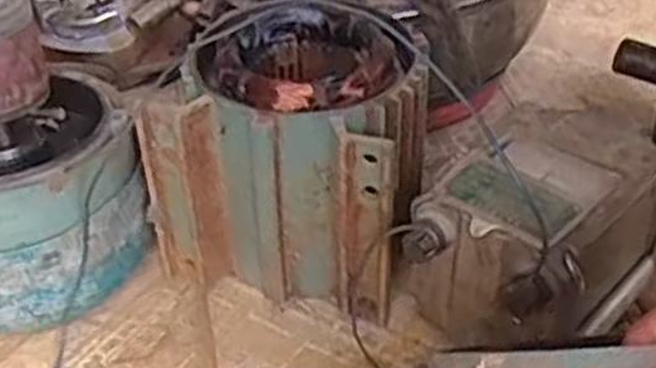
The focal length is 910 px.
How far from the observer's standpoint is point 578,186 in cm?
54.3

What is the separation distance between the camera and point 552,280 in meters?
0.496

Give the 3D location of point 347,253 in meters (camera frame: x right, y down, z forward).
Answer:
(0.013, 0.045, 0.590)

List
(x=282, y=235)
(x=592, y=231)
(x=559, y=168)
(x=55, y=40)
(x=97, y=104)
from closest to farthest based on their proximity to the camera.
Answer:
(x=592, y=231), (x=559, y=168), (x=282, y=235), (x=97, y=104), (x=55, y=40)

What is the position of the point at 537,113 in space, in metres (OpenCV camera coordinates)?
(0.133, -0.044, 0.586)

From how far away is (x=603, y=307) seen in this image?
55.5 centimetres

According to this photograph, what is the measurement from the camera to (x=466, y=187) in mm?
523

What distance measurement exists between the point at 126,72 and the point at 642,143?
1.609 ft

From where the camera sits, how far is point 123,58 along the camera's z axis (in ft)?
2.777

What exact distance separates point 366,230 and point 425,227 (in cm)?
5.4

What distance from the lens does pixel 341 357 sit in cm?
61.0

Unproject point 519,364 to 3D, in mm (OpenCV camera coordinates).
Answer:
(63, 60, 298)

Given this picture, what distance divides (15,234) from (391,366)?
0.260 meters

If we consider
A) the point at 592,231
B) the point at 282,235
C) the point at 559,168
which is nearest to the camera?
the point at 592,231

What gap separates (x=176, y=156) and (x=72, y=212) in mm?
77

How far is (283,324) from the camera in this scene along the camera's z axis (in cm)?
63.5

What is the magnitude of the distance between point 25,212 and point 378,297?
23.6 centimetres

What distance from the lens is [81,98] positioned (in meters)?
0.677

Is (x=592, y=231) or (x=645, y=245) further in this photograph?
(x=645, y=245)

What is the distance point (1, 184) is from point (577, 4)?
0.661 m

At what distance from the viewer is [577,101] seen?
33.56 inches

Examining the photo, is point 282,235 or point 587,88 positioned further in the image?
point 587,88

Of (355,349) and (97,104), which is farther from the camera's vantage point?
(97,104)
